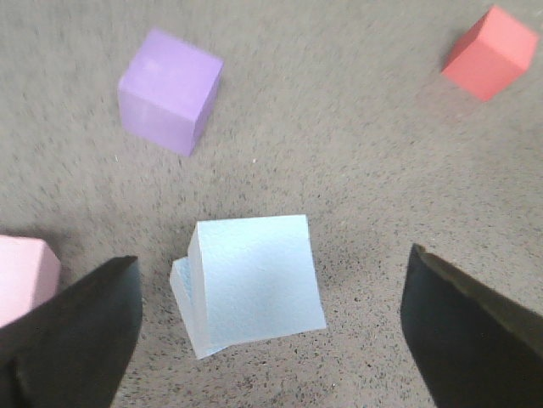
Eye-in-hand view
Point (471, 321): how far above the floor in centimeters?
24.9
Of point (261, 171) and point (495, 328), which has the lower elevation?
point (261, 171)
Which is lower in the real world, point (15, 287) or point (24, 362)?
point (15, 287)
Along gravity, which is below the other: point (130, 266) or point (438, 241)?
point (438, 241)
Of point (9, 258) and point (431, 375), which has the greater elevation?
point (431, 375)
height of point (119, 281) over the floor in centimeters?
22.5
